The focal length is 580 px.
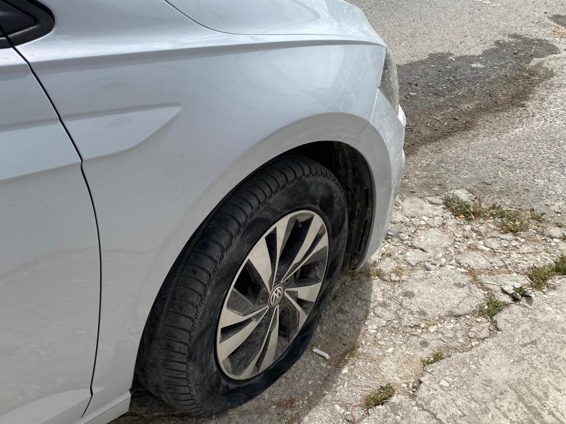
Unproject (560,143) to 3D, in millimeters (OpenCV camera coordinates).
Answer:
(1658, -409, 3452)

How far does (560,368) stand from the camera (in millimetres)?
2117

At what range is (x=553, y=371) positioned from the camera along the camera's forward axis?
2105 millimetres

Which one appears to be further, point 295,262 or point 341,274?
point 341,274

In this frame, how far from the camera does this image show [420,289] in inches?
96.5

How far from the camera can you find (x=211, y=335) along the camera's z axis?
5.28ft

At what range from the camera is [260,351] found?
6.11 feet

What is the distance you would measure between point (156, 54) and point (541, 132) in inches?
116

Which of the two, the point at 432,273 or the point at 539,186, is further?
the point at 539,186

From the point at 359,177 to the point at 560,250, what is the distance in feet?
4.11

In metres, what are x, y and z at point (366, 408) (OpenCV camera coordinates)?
(0.28, 0.66, 1.94)

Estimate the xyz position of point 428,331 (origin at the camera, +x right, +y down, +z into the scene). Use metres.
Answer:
(0.57, 0.47, 2.26)

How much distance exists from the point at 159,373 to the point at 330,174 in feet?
2.59

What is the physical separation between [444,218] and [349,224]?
0.88 meters

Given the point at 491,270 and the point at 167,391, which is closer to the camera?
the point at 167,391

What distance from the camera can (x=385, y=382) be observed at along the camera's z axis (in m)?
2.03

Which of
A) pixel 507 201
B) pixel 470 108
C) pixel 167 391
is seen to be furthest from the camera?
pixel 470 108

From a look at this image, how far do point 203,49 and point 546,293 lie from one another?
1.85m

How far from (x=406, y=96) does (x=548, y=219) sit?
140cm

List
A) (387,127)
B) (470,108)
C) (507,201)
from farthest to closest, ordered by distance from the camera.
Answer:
1. (470,108)
2. (507,201)
3. (387,127)

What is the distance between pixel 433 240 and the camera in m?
2.72

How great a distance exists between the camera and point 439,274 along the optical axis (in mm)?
2534

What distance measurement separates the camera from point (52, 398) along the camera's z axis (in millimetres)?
1290
